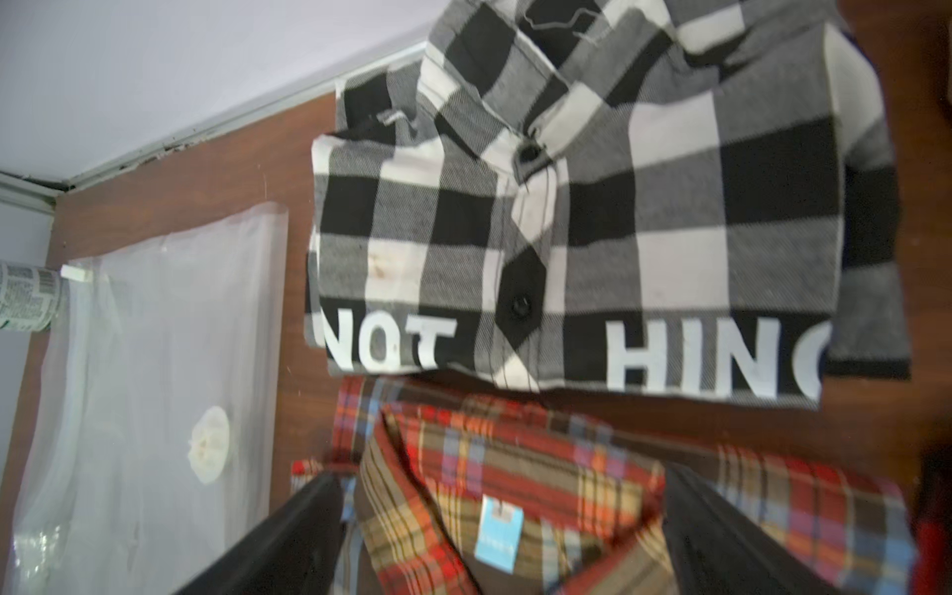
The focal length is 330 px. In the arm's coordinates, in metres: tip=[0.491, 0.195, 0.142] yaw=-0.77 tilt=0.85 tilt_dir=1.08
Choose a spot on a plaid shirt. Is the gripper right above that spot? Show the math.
Plaid shirt: at (834, 515)
Spot straight below the gripper: (527, 460)
Offset right in the picture ≈ 0.124 m
Offset up in the picture ≈ -0.016 m
Picture right, in the arm's axes = (cos(yaw), sin(yaw)) = (cos(-0.77), sin(-0.77)) = (0.718, -0.696)
Picture up, in the arm's axes = (-sin(yaw), cos(yaw)) = (0.696, 0.718)
Move = offset right × picture right + offset up × picture up = 0.124 × (0.718, -0.696) + (-0.016) × (0.696, 0.718) = (0.078, -0.098) m
Goal = tip + move = (0.491, 0.195) + (0.078, -0.098) = (0.569, 0.097) m
Length of the move = √(0.078² + (-0.098)²) = 0.125 m
Lined up (within 0.02 m)? 0.125 ≥ 0.02, so no
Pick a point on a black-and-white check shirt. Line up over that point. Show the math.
Black-and-white check shirt: at (606, 203)
Spot straight below the gripper: (527, 460)
Offset right in the picture ≈ 0.051 m
Offset up in the picture ≈ 0.125 m
Picture right, in the arm's axes = (cos(yaw), sin(yaw)) = (cos(-0.77), sin(-0.77)) = (0.718, -0.696)
Picture up, in the arm's axes = (-sin(yaw), cos(yaw)) = (0.696, 0.718)
Move = offset right × picture right + offset up × picture up = 0.051 × (0.718, -0.696) + 0.125 × (0.696, 0.718) = (0.124, 0.054) m
Goal = tip + move = (0.491, 0.195) + (0.124, 0.054) = (0.615, 0.249) m
Length of the move = √(0.124² + 0.054²) = 0.135 m
Lined up before moving (within 0.02 m)? 0.135 ≥ 0.02, so no
